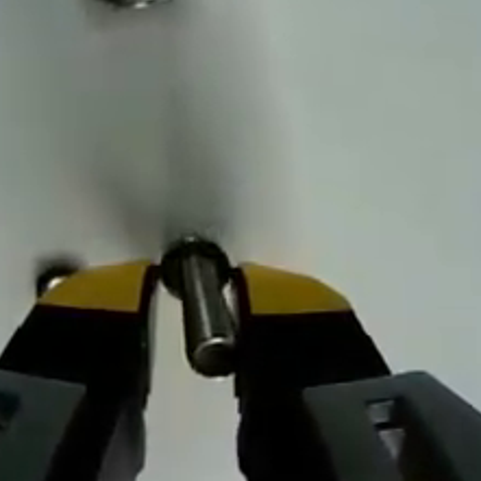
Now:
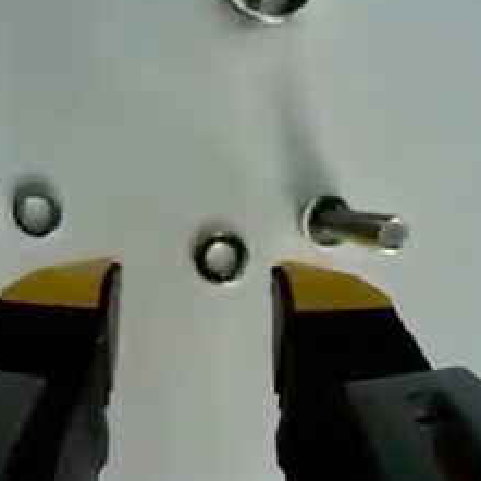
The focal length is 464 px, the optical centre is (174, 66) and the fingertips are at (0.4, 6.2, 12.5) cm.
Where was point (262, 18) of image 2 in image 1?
[129, 0]
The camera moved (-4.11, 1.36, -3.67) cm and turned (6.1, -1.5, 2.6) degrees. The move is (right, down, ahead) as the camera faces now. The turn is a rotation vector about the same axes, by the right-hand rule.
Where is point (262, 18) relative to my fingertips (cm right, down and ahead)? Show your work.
Same point in image 1: (129, 0)
Lens distortion: small
Corrected for the turn = (129, 0) rotated by (-6.1, 1.5, -2.6) degrees = (140, 52)
Parallax in x = 140 - 262 = -122 px
Pixels from centre = 140 - 174 = -34 px
Depth = (focal length * move right - pixels from centre * move ahead) / parallax = (464 * (-4.11) - (-34) * (-3.67)) / (-122) = (-1907.04 - 124.78) / (-122) = -2031.82 / (-122) = 16.7 cm
Right of the camera = (x - centre x) * depth / focal length = (262 - 174) * 16.7 / 464 = 3.2 cm
Down from the camera = (y - centre y) * depth / focal length = (18 - 66) * 16.7 / 464 = -1.7 cm
From the fingertips = (right, down, depth) - fingertips = (3.2, -1.7, 16.7) - (0.4, 6.2, 12.5) = (2.8, -7.9, 4.2) cm
Between the fingers? no
